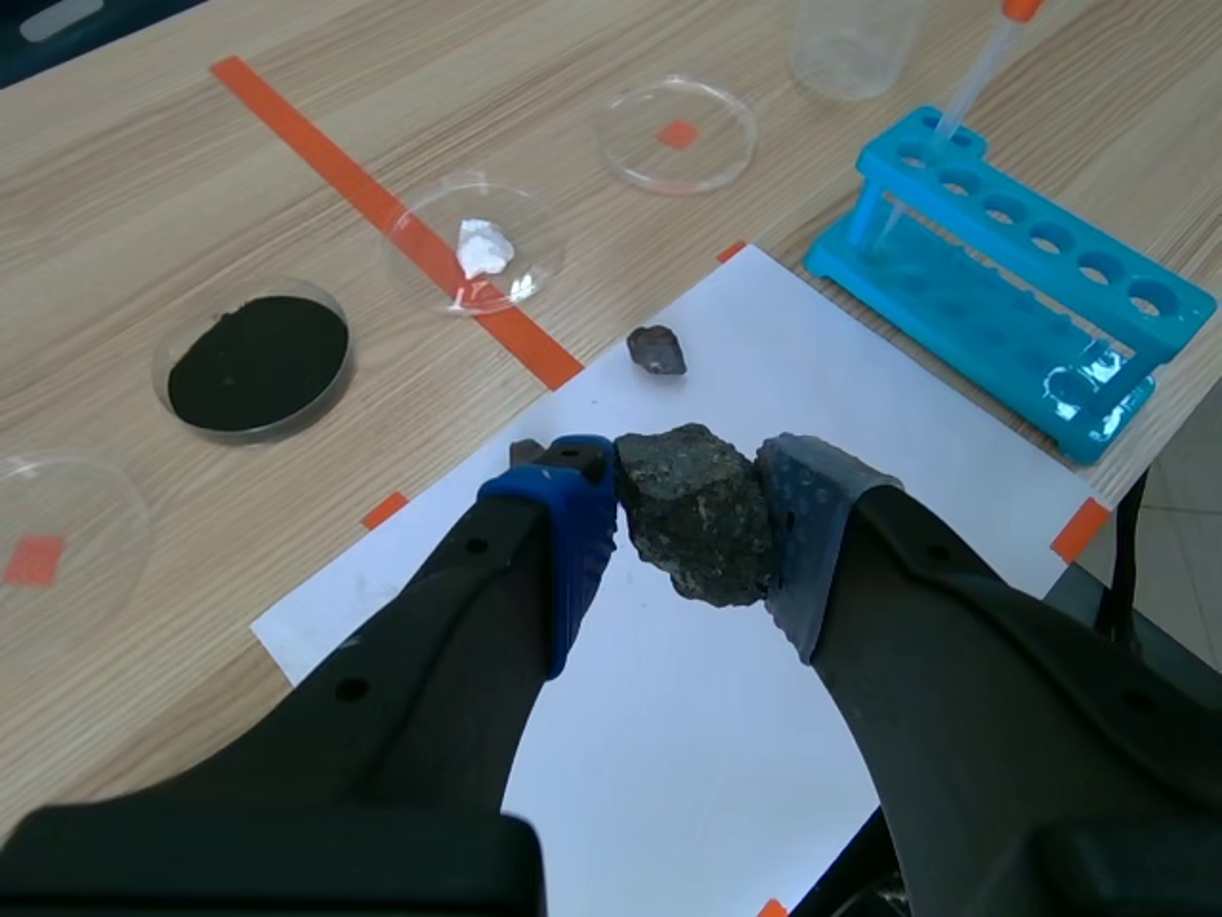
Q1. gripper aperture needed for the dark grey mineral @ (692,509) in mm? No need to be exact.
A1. 27 mm.

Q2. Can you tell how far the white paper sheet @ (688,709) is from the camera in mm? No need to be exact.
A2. 279 mm.

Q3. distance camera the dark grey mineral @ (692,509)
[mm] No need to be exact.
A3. 143 mm.

